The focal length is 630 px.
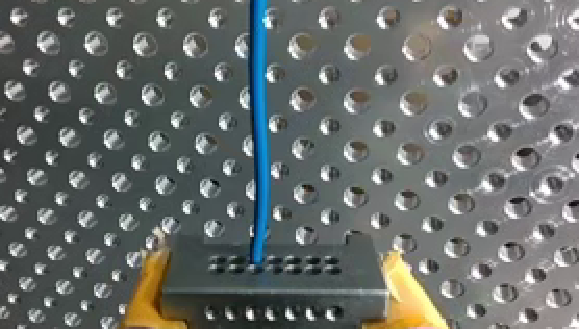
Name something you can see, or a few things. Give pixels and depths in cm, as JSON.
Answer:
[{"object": "connector", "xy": [273, 271], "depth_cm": 11.7}]

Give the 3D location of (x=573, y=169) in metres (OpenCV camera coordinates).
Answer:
(0.101, 0.002, 0.228)

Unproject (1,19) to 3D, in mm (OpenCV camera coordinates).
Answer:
(-112, -56, 243)

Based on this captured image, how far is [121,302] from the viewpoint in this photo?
0.297 meters

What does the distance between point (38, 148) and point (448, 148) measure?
170 millimetres

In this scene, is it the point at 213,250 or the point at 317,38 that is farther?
the point at 317,38

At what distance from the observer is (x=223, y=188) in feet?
0.848

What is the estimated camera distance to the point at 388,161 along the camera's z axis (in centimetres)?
24.0

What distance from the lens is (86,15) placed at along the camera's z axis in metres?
0.236

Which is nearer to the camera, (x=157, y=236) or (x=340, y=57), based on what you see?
(x=340, y=57)

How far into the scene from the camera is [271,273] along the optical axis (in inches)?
4.55

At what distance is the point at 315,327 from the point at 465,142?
0.138m

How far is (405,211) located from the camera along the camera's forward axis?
0.813 feet

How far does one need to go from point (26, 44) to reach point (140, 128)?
5.4cm

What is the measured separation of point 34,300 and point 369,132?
191mm

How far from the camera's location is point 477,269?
0.838ft

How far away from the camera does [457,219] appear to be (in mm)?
245

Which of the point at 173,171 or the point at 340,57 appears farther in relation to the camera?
the point at 173,171
